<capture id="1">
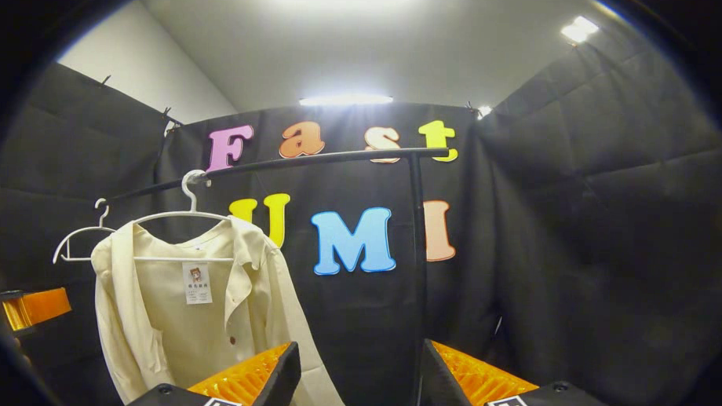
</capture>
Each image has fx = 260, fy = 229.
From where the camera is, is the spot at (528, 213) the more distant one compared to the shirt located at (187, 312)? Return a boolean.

true

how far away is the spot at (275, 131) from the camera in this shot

46.5in

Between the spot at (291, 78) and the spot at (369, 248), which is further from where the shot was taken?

the spot at (291, 78)

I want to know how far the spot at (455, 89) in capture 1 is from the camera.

92.7in

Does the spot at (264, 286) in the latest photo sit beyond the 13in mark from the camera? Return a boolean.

true

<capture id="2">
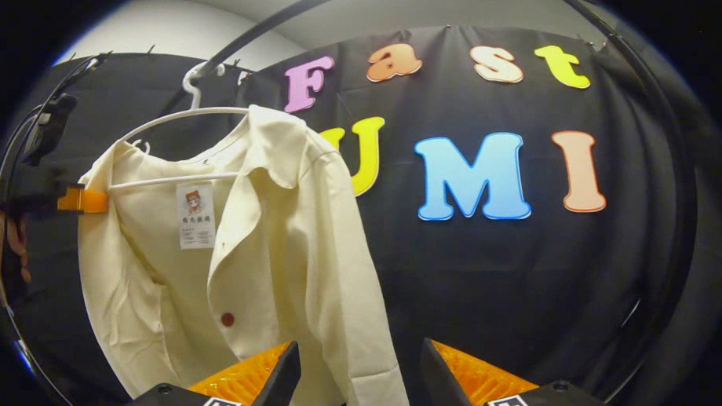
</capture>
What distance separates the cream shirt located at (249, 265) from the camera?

8.8in

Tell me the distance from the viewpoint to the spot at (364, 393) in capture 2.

8.8in

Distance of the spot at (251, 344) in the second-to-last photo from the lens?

14.7in

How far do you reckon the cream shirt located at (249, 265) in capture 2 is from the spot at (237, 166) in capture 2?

5.2in

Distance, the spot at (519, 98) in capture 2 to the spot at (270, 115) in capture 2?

31.4in

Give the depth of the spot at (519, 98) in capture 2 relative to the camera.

25.5in

